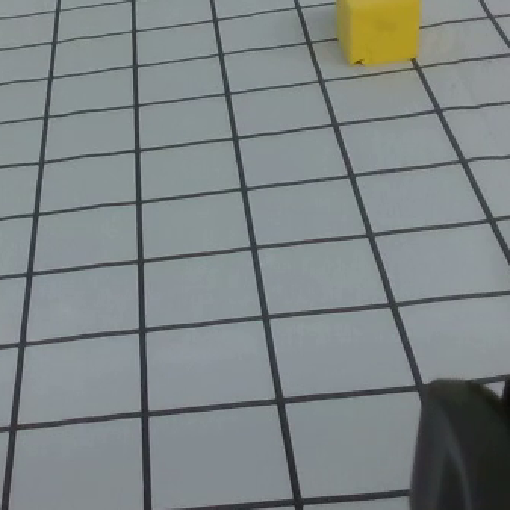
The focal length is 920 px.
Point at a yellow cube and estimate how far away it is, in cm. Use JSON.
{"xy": [379, 2], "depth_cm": 46.6}
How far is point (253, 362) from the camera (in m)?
0.34
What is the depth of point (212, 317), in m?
0.37
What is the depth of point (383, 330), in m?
0.35
